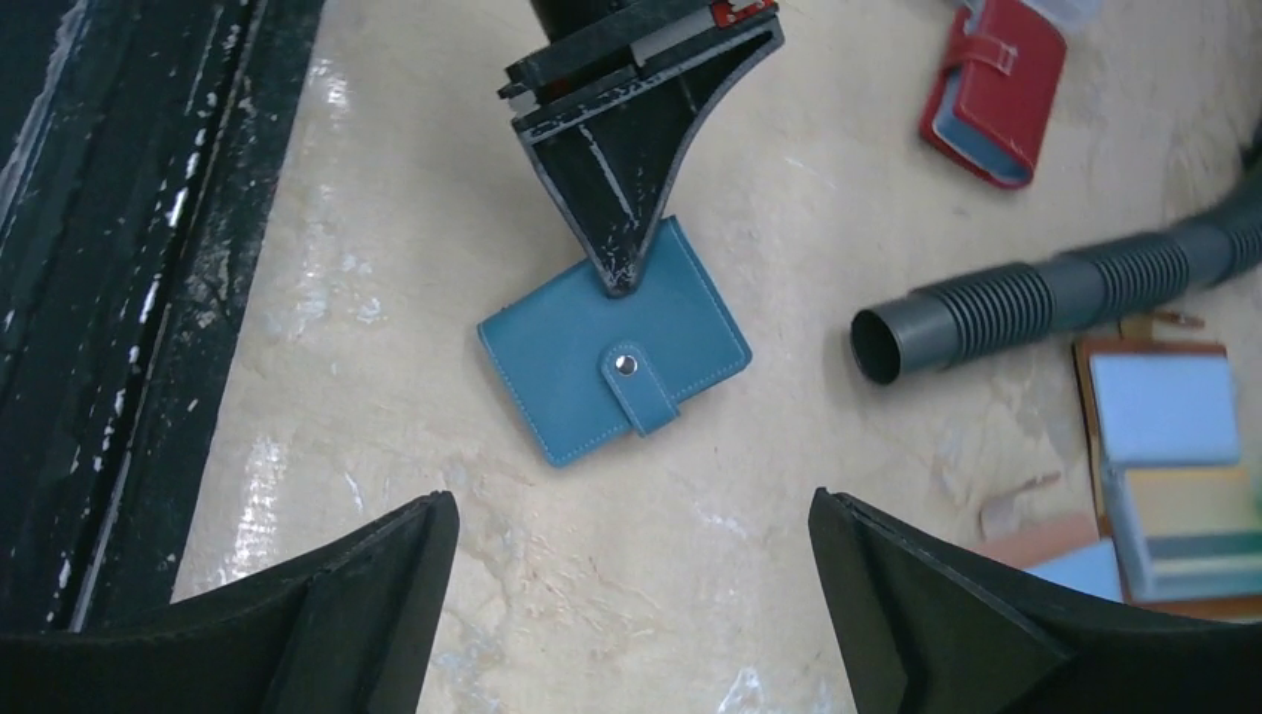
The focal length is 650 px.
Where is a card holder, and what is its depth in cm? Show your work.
Pixel: (601, 357)
Edges: (516, 404), (716, 291)
Apparent size = sqrt((716 - 516)^2 + (404 - 291)^2) = 230 px
True size ≈ 10.2 cm
Depth = focal length * true size / apparent size = 650 * 10.2 / 230 = 28.8 cm
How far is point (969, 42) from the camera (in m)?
0.377
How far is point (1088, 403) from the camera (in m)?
0.366
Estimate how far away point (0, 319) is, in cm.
26.5
